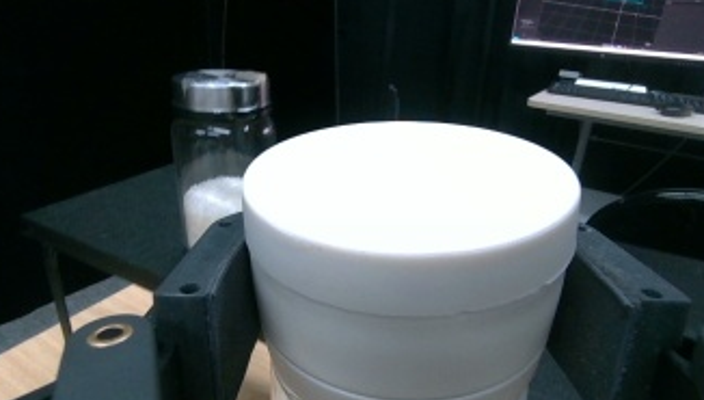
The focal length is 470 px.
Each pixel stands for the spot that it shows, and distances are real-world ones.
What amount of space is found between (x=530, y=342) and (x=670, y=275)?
0.888 feet

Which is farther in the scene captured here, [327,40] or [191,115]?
[327,40]

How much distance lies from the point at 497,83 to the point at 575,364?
7.324ft

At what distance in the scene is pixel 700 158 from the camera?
172.0cm

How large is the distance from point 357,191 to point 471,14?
2.29m

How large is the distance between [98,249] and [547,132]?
6.812 ft

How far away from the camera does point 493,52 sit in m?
2.13

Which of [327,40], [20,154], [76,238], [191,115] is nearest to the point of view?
[191,115]

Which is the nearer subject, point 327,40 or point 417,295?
point 417,295

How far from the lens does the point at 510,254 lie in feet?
0.20

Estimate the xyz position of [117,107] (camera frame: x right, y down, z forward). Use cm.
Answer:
(-63.5, -25.2, 128.1)

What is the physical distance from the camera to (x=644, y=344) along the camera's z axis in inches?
2.67

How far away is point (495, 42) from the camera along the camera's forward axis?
6.922ft

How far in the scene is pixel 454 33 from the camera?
7.175ft

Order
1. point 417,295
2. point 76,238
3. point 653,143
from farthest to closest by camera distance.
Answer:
point 653,143 > point 76,238 > point 417,295

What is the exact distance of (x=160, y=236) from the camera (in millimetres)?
300

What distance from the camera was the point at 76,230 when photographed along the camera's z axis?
30.4cm

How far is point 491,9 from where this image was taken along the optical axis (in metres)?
2.08

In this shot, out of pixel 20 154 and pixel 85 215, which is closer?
pixel 85 215

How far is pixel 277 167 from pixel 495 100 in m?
2.25

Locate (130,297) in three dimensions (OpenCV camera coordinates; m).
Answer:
(-0.237, 0.104, 0.501)

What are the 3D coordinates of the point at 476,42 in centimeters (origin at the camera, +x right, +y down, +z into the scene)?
(57.1, -72.3, 216.0)

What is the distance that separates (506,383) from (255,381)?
373mm
